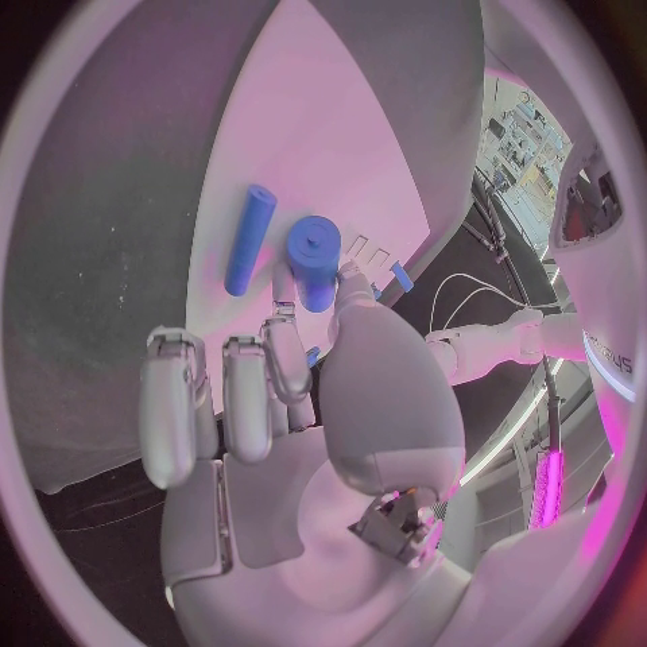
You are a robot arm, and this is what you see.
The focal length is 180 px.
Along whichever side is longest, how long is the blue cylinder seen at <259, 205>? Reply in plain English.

Somewhere around 1.9 in.

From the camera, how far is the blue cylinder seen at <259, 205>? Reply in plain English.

Roughly 2.7 in.

